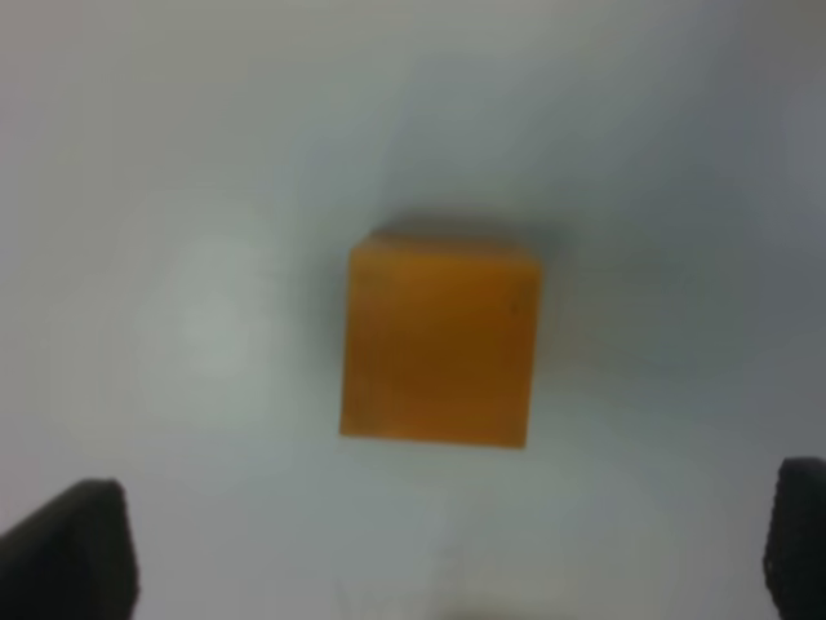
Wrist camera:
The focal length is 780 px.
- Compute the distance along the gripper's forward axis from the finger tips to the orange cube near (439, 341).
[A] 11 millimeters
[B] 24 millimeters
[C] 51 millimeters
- C
